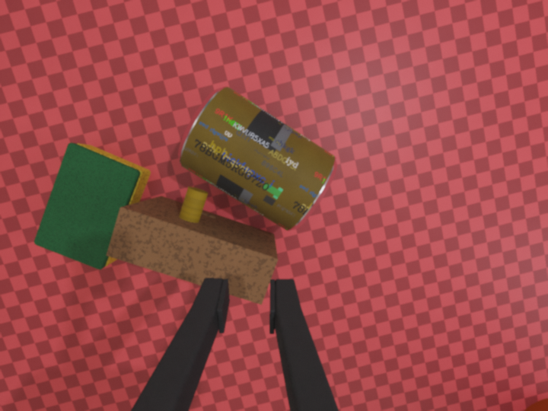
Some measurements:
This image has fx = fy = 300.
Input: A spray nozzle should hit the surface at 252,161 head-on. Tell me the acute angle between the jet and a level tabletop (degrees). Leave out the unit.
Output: 86
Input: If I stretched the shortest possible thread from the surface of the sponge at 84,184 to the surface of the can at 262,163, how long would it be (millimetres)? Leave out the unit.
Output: 41
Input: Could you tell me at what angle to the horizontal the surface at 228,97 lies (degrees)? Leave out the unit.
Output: 49
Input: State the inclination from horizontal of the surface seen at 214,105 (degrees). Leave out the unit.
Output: 26
